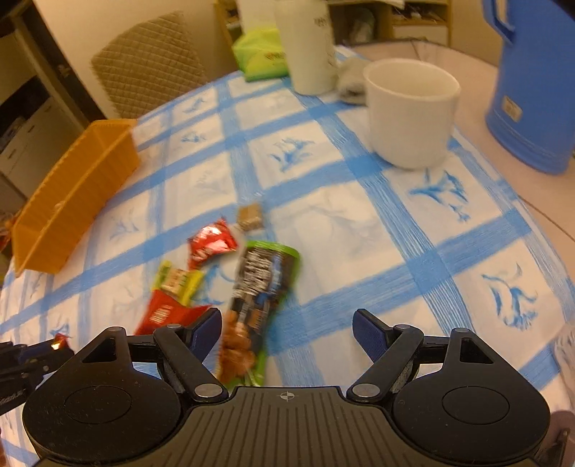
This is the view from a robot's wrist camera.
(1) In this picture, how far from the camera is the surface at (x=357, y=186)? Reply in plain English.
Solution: The surface at (x=357, y=186) sits about 230 millimeters away.
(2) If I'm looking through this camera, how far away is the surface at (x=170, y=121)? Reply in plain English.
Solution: Around 398 millimeters.
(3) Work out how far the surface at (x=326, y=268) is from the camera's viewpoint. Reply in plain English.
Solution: Roughly 199 millimeters.
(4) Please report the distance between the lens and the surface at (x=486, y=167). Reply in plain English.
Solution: The camera is 209 millimeters from the surface at (x=486, y=167).
